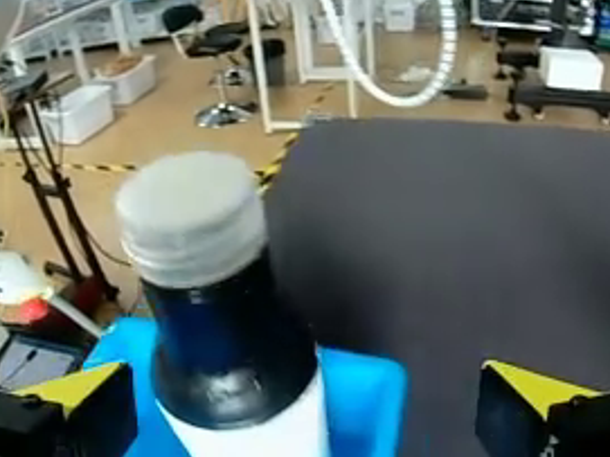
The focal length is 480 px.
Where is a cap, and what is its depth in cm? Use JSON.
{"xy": [190, 208], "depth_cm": 11.5}
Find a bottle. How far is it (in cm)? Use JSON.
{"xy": [235, 359], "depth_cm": 13.3}
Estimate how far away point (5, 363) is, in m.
0.780
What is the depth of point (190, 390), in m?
0.137
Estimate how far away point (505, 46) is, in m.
2.723
